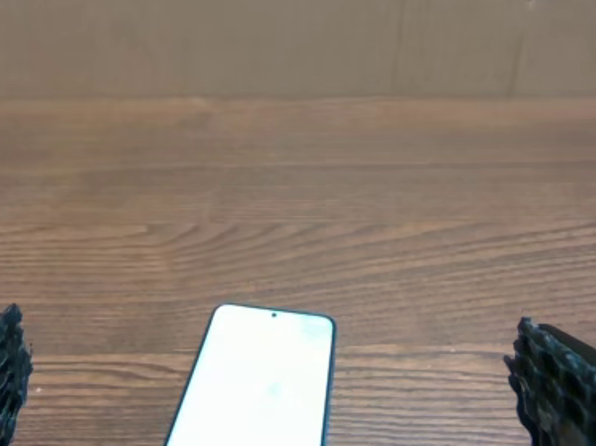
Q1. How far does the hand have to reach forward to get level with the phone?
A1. Approximately 11.2 centimeters

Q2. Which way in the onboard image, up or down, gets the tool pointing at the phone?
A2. Down

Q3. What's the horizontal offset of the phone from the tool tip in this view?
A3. 1.0 centimeters to the left

